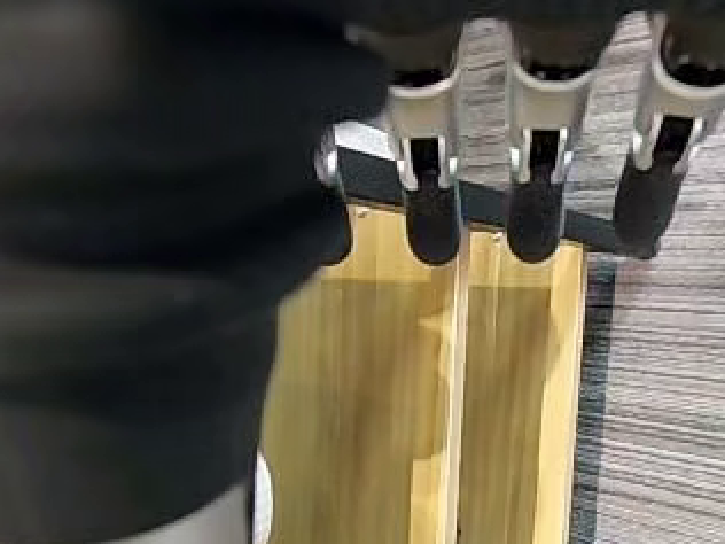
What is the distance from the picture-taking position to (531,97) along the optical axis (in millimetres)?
136

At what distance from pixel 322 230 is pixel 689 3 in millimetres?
44

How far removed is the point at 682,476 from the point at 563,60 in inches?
23.84

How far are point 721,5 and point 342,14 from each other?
4.5 cm

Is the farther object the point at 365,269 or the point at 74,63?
the point at 365,269

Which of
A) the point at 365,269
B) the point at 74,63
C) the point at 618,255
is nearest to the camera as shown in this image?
the point at 74,63

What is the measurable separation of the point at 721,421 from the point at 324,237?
64.6 cm

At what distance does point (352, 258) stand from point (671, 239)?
12.54 inches

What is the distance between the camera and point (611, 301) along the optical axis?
0.683 metres

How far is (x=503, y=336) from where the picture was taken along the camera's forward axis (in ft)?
2.071

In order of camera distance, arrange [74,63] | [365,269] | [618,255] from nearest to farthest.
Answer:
[74,63] → [365,269] → [618,255]

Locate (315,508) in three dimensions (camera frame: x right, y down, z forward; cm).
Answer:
(-3.6, 17.7, 52.5)

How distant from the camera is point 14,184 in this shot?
0.143 feet

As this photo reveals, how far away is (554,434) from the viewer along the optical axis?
0.618m

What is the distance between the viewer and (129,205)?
4.7cm

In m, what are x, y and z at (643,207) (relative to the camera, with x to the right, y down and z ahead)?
(0.069, -0.015, 0.179)

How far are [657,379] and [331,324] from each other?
0.327m

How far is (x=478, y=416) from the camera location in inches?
25.30

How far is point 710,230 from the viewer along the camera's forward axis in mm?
628

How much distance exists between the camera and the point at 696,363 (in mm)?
627

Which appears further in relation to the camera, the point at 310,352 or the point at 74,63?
the point at 310,352

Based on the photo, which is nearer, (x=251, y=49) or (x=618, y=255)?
(x=251, y=49)

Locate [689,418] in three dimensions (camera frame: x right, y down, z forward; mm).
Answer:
(294, 130, 627)
